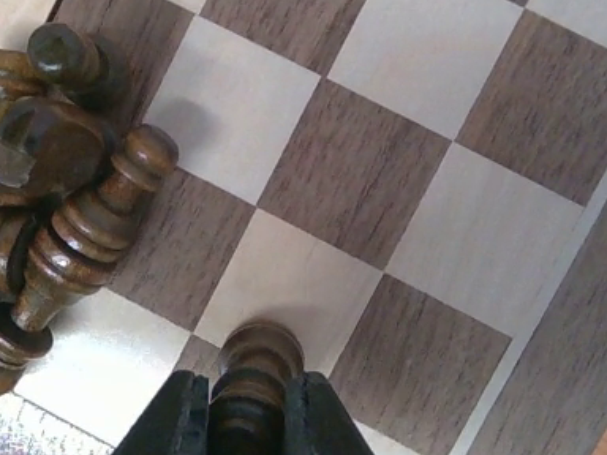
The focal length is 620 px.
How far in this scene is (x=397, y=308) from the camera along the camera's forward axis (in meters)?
0.13

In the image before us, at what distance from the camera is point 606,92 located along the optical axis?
0.13 m

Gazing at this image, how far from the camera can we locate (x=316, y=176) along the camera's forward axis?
0.427ft

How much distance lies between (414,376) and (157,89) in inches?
3.20

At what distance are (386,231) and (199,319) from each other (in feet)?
0.14

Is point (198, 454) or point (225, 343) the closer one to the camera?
point (198, 454)

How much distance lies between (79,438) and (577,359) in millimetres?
107

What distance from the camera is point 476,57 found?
0.13m

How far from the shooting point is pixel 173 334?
0.13 meters

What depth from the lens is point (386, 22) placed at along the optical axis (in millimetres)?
128

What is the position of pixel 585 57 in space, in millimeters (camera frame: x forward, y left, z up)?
(129, -57, 35)

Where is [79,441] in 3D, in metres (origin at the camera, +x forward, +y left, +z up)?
(0.135, 0.049, -0.047)

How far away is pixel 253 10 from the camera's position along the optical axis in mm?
127

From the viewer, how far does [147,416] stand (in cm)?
7.3

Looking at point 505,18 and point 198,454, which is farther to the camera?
point 505,18

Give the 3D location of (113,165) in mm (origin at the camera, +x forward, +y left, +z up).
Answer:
(118, 38, 12)

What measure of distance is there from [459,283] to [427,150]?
0.093ft

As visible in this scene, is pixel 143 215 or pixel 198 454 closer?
pixel 198 454

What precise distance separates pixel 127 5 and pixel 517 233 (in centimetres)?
9.5

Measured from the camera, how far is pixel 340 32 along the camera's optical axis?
0.419ft

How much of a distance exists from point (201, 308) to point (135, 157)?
0.121 feet
